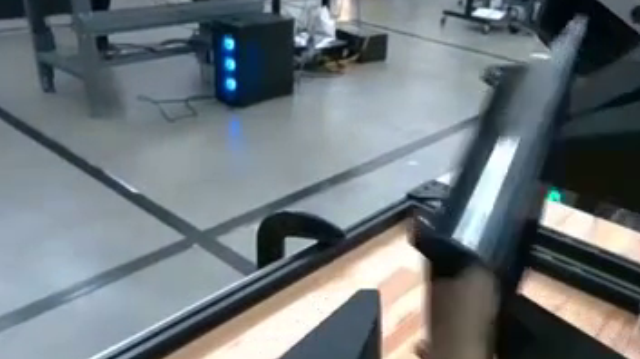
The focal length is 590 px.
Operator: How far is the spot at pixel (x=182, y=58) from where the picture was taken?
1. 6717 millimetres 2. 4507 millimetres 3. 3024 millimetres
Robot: 2.
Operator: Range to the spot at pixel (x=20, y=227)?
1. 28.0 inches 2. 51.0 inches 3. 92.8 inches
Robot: 3.
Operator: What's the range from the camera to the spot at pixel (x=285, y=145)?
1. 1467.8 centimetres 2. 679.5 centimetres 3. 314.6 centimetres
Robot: 3.
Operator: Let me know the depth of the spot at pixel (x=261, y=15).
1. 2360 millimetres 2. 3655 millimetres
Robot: 2.
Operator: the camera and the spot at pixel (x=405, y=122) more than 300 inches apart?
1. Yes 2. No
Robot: 2.
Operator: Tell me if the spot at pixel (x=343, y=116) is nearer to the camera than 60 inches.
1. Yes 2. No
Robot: 2.
